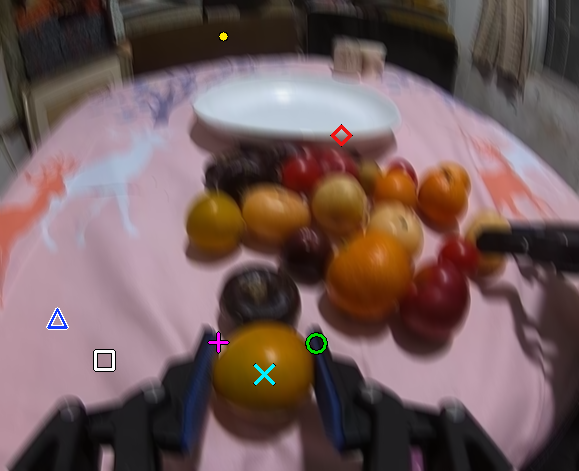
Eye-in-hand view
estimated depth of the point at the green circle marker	103 mm.
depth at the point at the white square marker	119 mm.
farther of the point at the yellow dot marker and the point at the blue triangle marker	The point at the yellow dot marker.
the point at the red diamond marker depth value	246 mm.
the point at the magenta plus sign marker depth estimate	137 mm.
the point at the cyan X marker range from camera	88 mm.
